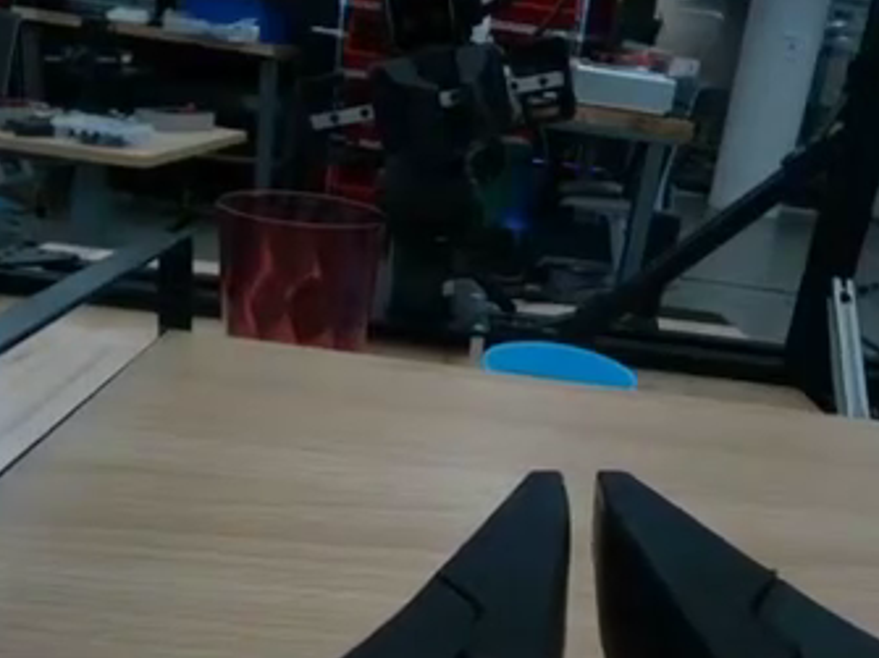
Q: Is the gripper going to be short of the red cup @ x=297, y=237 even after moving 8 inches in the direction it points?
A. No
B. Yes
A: B. Yes
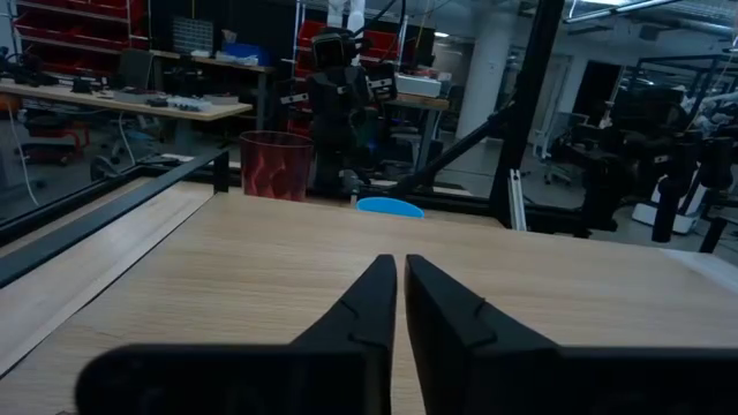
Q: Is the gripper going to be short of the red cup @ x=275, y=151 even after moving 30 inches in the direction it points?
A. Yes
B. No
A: B. No
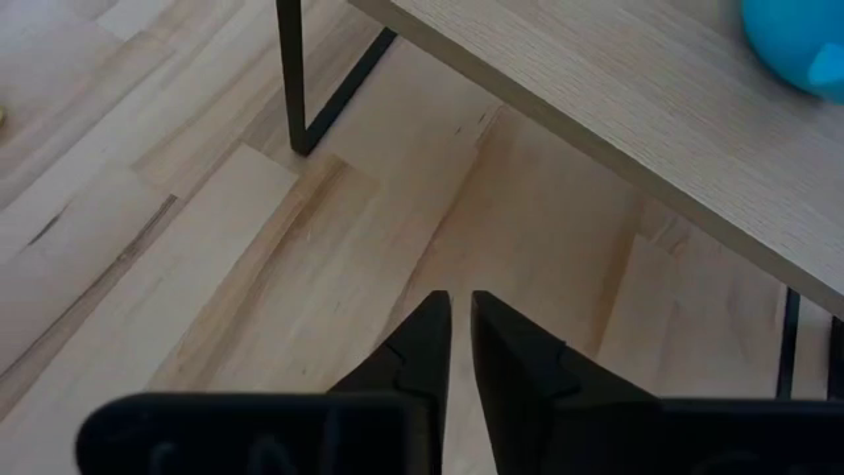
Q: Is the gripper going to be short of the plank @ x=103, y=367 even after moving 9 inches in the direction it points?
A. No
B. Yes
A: A. No
